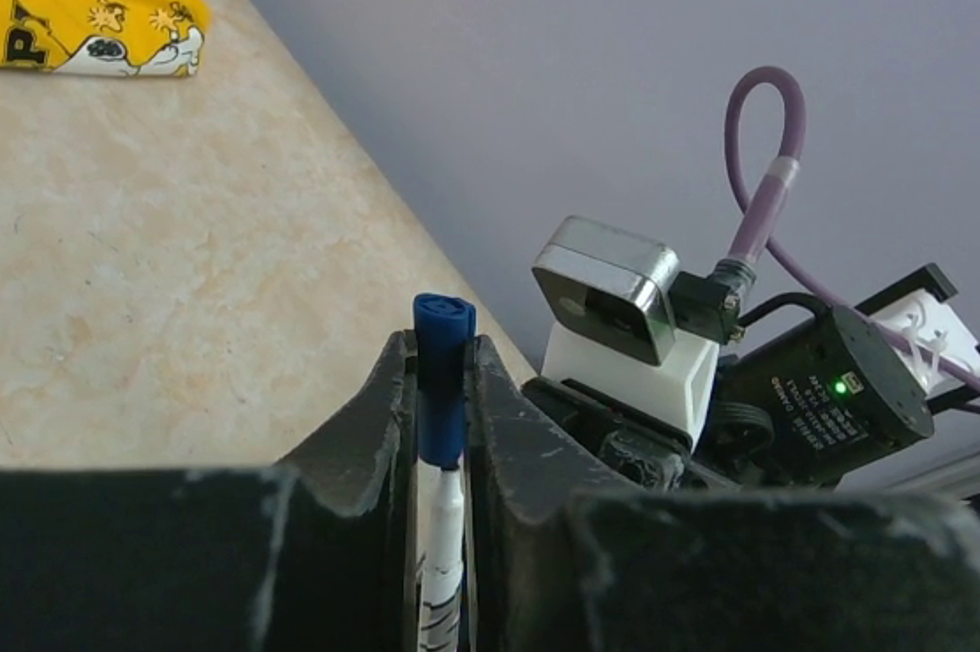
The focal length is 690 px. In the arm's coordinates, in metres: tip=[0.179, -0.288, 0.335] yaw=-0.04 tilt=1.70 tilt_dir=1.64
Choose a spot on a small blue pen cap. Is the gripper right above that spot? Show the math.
Small blue pen cap: pixel (441, 319)
Where the gripper would land: (445, 352)
Offset right in the image ≈ -0.009 m
Offset up in the image ≈ -0.003 m
Image right, in the arm's axes = (cos(yaw), sin(yaw)) = (cos(-0.04), sin(-0.04)) = (0.999, -0.040)
Image up, in the arm's axes = (-sin(yaw), cos(yaw)) = (0.040, 0.999)
Move = offset right × image right + offset up × image up = -0.009 × (0.999, -0.040) + (-0.003) × (0.040, 0.999) = (-0.009, -0.003) m
Goal = tip + move = (0.179, -0.288) + (-0.009, -0.003) = (0.170, -0.291) m
Length of the move = √((-0.009)² + (-0.003)²) = 0.009 m
Lined up (within 0.02 m)? 0.009 < 0.02, so yes
